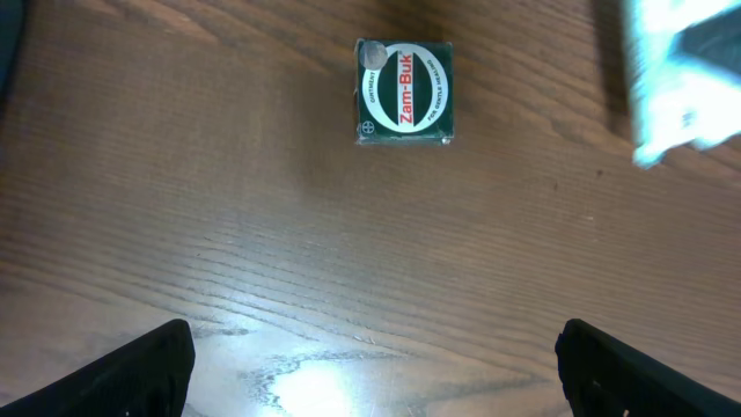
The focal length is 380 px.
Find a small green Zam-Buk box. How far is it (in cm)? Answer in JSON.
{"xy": [405, 68], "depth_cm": 23.8}
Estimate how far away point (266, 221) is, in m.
0.25
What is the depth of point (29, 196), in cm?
23.2
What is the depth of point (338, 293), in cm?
26.1
